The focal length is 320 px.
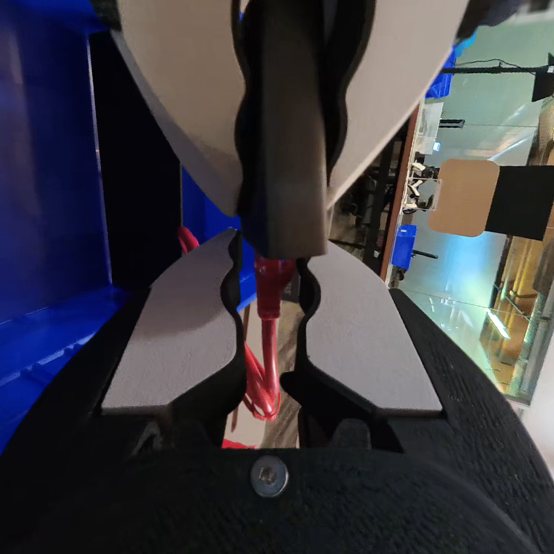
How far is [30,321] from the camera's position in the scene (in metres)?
0.208

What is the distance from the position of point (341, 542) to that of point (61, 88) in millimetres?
262

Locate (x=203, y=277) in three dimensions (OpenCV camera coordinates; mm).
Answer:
(-23, -1, 99)

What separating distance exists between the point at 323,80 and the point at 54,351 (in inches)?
7.94

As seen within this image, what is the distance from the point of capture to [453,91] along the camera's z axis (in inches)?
125.00

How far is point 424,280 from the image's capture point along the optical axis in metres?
3.736

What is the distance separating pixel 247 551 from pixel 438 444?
37 mm

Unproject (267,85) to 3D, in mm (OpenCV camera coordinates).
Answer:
(-2, -44, 69)

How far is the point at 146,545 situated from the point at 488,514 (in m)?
0.048

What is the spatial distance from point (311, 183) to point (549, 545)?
0.240ft

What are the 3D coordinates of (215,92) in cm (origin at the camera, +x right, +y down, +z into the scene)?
(-1.3, -4.0, 6.6)

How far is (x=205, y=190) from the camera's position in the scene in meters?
0.091

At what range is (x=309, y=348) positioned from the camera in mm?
78

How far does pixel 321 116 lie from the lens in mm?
73

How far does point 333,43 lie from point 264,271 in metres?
0.070

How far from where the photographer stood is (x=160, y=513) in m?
0.049

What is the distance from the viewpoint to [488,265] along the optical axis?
3.439 metres

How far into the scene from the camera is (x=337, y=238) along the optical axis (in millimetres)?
4234
